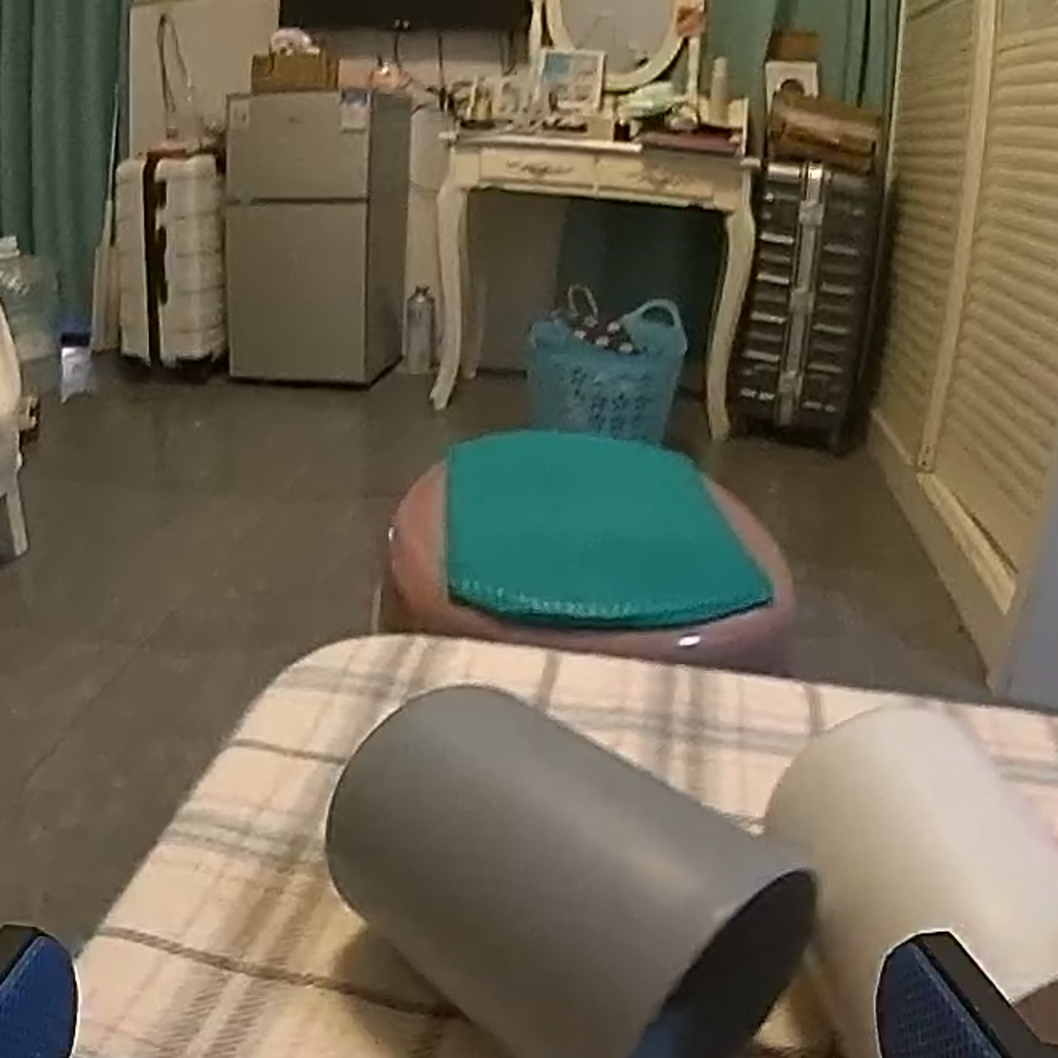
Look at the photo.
**Which horizontal direction in the frame leads the white cup at (959, 893) to the grey cup at (573, 908)?**
left

**Does the width of the grey cup at (573, 908) fall short of 5.1 cm? Yes or no?**
No.

